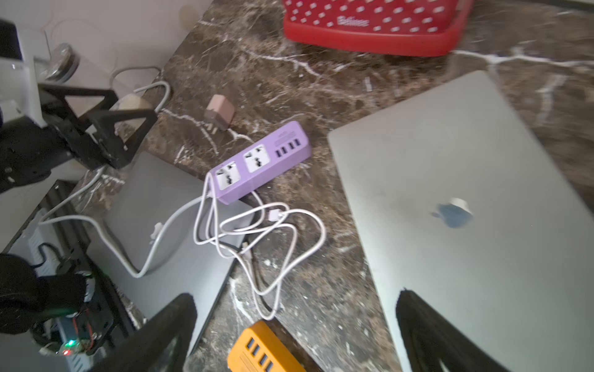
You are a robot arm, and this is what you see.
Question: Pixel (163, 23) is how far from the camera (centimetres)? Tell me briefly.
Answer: In this image, the depth of pixel (163, 23) is roughly 53.5 centimetres.

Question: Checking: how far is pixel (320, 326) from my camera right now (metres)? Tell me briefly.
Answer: From the lens, pixel (320, 326) is about 0.256 metres away.

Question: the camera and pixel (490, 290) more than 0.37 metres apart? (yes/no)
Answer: No.

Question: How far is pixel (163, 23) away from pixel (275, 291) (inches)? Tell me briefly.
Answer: The distance separating pixel (163, 23) and pixel (275, 291) is roughly 25.9 inches.

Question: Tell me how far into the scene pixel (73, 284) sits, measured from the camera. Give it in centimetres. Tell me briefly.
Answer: Pixel (73, 284) is at a depth of 35.6 centimetres.

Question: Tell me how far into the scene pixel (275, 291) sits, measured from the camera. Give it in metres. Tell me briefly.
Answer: Relative to the camera, pixel (275, 291) sits at a depth of 0.285 metres.

